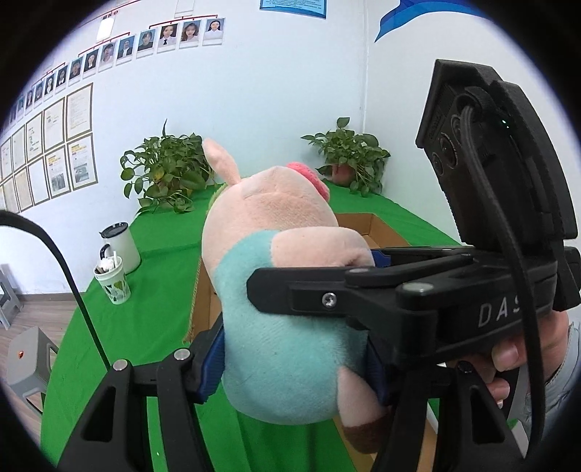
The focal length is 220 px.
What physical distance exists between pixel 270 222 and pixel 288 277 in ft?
0.117

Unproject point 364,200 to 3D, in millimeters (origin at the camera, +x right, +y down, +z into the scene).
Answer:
(293, -190, 856)

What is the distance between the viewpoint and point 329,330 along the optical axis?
81mm

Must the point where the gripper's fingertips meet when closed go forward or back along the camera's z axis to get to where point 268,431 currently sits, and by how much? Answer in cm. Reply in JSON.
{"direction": "forward", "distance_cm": 4.4}

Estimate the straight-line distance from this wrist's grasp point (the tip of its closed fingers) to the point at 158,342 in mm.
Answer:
264

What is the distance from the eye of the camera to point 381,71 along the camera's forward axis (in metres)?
0.746

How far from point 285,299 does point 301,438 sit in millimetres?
195

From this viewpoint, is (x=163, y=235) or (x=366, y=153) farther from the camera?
(x=366, y=153)

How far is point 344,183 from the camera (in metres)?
0.967

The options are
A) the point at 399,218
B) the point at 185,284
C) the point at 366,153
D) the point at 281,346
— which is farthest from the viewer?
the point at 366,153

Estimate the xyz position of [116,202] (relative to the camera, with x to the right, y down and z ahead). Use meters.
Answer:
(-0.958, -0.248, 0.919)

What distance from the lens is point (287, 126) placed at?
0.960 m

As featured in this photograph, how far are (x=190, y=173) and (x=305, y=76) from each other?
70.7 cm

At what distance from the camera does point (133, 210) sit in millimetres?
976

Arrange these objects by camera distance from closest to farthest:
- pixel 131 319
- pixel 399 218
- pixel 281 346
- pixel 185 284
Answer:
pixel 281 346
pixel 131 319
pixel 185 284
pixel 399 218

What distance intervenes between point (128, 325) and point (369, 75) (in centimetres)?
133.3

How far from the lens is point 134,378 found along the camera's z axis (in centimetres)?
6.0

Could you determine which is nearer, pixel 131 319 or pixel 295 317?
pixel 295 317

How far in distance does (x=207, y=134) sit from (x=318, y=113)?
54.2 cm

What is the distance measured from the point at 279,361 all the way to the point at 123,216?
1307mm

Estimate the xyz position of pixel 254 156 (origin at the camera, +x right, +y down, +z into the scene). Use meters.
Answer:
(-0.182, -0.442, 1.007)

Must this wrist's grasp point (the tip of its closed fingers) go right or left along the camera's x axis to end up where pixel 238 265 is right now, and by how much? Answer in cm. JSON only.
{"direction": "left", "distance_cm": 2.4}

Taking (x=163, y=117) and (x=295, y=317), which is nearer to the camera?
(x=295, y=317)

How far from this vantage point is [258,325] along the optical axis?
8.8 centimetres

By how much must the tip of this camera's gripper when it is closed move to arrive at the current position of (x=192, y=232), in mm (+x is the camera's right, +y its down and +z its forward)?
(-271, -76, 434)

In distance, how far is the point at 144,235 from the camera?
0.550m

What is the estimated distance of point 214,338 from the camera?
88mm
